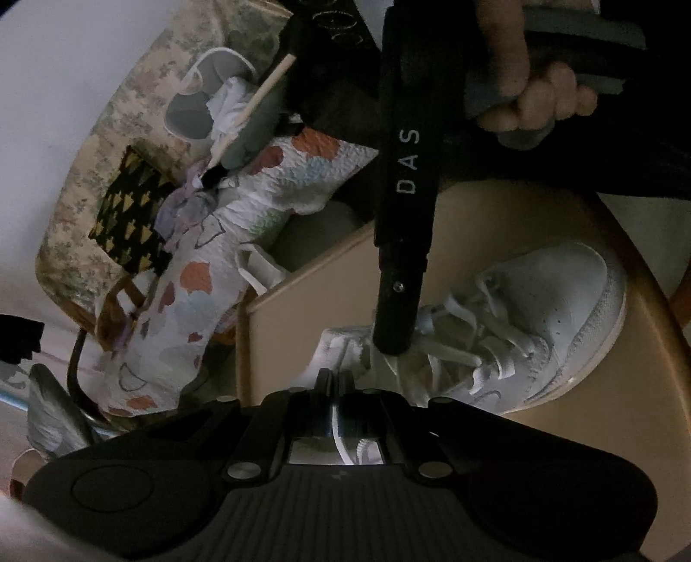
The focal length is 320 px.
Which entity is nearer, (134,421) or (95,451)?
(95,451)

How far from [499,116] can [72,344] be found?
2069 millimetres

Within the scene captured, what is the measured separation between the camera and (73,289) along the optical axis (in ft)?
3.441

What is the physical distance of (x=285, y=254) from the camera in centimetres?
74.7

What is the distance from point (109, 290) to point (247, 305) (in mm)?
963

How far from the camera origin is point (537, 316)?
14.1 centimetres

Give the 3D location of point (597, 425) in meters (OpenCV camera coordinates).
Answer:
(0.160, 0.078, 0.143)

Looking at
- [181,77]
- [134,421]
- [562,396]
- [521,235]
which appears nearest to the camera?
[562,396]

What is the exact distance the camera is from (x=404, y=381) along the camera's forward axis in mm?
153

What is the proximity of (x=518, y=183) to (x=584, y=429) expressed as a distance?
0.652 ft

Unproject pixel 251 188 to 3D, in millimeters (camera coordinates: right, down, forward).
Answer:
(-200, -251, 682)

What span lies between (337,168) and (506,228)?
56.0 cm

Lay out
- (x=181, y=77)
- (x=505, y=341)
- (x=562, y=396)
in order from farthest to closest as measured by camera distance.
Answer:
(x=181, y=77)
(x=562, y=396)
(x=505, y=341)

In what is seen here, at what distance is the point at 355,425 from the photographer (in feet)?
0.342

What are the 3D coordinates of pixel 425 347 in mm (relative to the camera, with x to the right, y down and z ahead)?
(42, 24, 158)

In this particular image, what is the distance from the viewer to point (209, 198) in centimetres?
80.5

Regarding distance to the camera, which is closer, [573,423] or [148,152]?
[573,423]

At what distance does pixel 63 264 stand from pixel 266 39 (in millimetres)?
1185

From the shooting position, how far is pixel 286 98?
0.707 meters

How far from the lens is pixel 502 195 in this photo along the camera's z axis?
0.787 feet

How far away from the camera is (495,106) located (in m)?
0.119

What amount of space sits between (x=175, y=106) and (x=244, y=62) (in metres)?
0.262

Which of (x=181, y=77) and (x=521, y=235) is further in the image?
(x=181, y=77)
